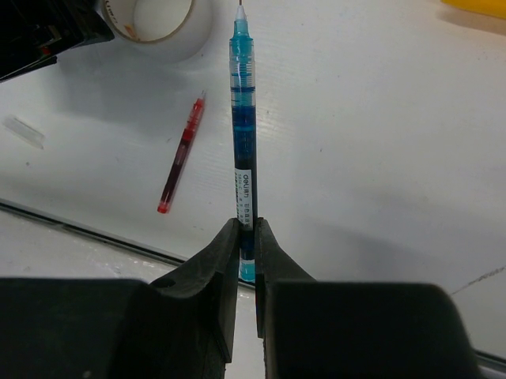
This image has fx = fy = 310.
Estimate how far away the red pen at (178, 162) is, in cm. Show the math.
Actual span ~ 12.3 cm
Edges: (161, 212), (204, 91)
Span in the image = sqrt((204 - 161)**2 + (212 - 91)**2) = 128 px
Depth = focal length * actual span / span in the image = 310 * 12.3 / 128 = 29.8 cm
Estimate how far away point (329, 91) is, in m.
0.276
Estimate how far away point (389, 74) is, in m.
0.268
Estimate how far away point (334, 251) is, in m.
0.287
